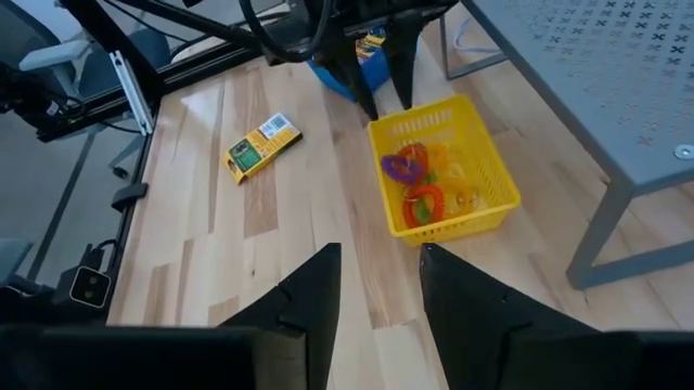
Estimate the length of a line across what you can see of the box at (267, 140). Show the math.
Physical span ≈ 11.1 cm
Endpoints: (229, 170), (290, 123)
Span in the image = sqrt((290 - 229)^2 + (170 - 123)^2) = 77 px
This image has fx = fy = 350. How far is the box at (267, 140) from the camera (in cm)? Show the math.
Distance = focal length * physical span / span in the image = 350 * 11.1 / 77 = 50.5 cm
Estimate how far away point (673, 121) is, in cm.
18.7
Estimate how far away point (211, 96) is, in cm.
64.6
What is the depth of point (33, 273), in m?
1.84
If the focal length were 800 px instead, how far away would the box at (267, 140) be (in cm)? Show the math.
Distance = focal length * physical span / span in the image = 800 * 11.1 / 77 = 115.3 cm
